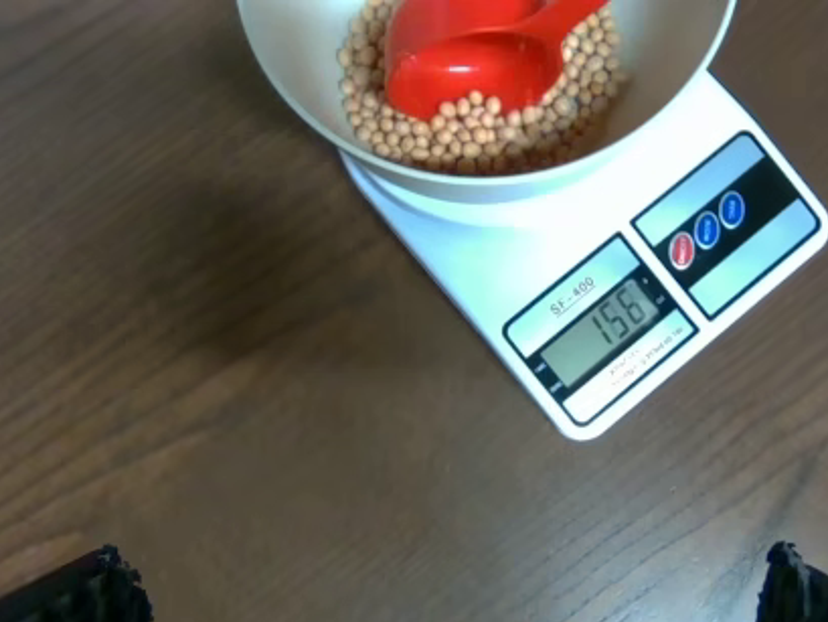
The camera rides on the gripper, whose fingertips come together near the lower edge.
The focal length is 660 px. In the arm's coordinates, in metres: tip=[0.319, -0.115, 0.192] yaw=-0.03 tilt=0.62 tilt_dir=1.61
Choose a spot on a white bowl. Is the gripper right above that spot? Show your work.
White bowl: at (312, 31)
Where the gripper would land: (473, 512)
Offset right in the image: about -0.065 m
Offset up in the image: about 0.192 m
Image right, in the arm's axes = (cos(yaw), sin(yaw)) = (cos(-0.03), sin(-0.03)) = (1.000, -0.030)
Image up, in the arm's axes = (-sin(yaw), cos(yaw)) = (0.030, 1.000)
Move = offset right * image right + offset up * image up = -0.065 * (1.000, -0.030) + 0.192 * (0.030, 1.000) = (-0.059, 0.194) m
New position = tip + move = (0.319, -0.115) + (-0.059, 0.194) = (0.260, 0.079) m
Length of the move = sqrt((-0.059)^2 + 0.194^2) = 0.203 m
Lined up (within 0.02 m)? 0.203 >= 0.02, so no
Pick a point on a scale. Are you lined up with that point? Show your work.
Scale: at (600, 274)
Where the gripper would land: (473, 512)
Offset right in the image: about 0.055 m
Offset up in the image: about 0.104 m
Image right, in the arm's axes = (cos(yaw), sin(yaw)) = (cos(-0.03), sin(-0.03)) = (1.000, -0.030)
Image up, in the arm's axes = (-sin(yaw), cos(yaw)) = (0.030, 1.000)
Move = offset right * image right + offset up * image up = 0.055 * (1.000, -0.030) + 0.104 * (0.030, 1.000) = (0.058, 0.102) m
New position = tip + move = (0.319, -0.115) + (0.058, 0.102) = (0.377, -0.013) m
Length of the move = sqrt(0.058^2 + 0.102^2) = 0.117 m
Lined up (within 0.02 m)? 0.117 >= 0.02, so no
